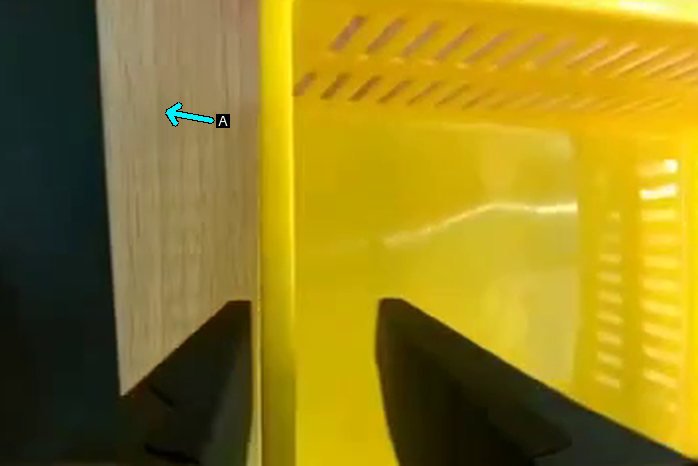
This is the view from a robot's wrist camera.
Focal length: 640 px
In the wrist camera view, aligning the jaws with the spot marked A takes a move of 3.4 centimetres left and 2.9 centimetres up.
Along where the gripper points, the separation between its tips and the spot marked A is 5.1 centimetres.
